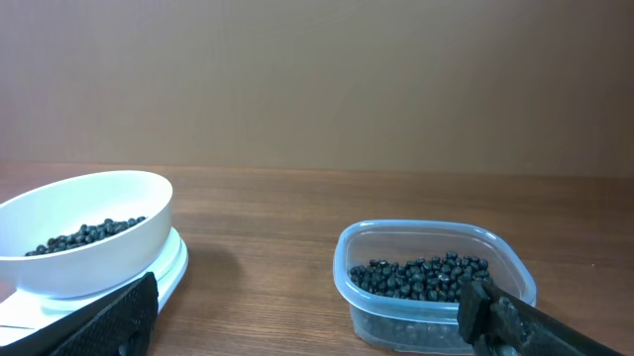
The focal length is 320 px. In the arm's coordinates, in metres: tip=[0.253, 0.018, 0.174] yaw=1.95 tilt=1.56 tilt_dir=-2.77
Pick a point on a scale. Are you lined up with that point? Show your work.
Scale: at (30, 311)
Spot straight below the gripper: below the image
Error right in the image ≈ -0.266 m
Error up in the image ≈ 0.143 m
Image right, in the arm's axes = (cos(yaw), sin(yaw)) = (cos(1.95), sin(1.95)) = (-0.370, 0.929)
Image up, in the arm's axes = (-sin(yaw), cos(yaw)) = (-0.929, -0.370)
Move = error right × image right + error up × image up = -0.266 × (-0.370, 0.929) + 0.143 × (-0.929, -0.370) = (-0.034, -0.300) m
New position = tip + move = (0.253, 0.018) + (-0.034, -0.300) = (0.219, -0.282) m
Length of the move = √((-0.034)² + (-0.300)²) = 0.302 m
Lined up (within 0.02 m)? 0.302 ≥ 0.02, so no
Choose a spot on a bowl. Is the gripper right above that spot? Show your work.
Bowl: at (120, 196)
Spot straight below the gripper: below the image
Error right in the image ≈ -0.239 m
Error up in the image ≈ 0.271 m
Image right, in the arm's axes = (cos(yaw), sin(yaw)) = (cos(1.95), sin(1.95)) = (-0.370, 0.929)
Image up, in the arm's axes = (-sin(yaw), cos(yaw)) = (-0.929, -0.370)
Move = error right × image right + error up × image up = -0.239 × (-0.370, 0.929) + 0.271 × (-0.929, -0.370) = (-0.163, -0.322) m
New position = tip + move = (0.253, 0.018) + (-0.163, -0.322) = (0.090, -0.304) m
Length of the move = √((-0.163)² + (-0.322)²) = 0.361 m
Lined up (within 0.02 m)? 0.361 ≥ 0.02, so no
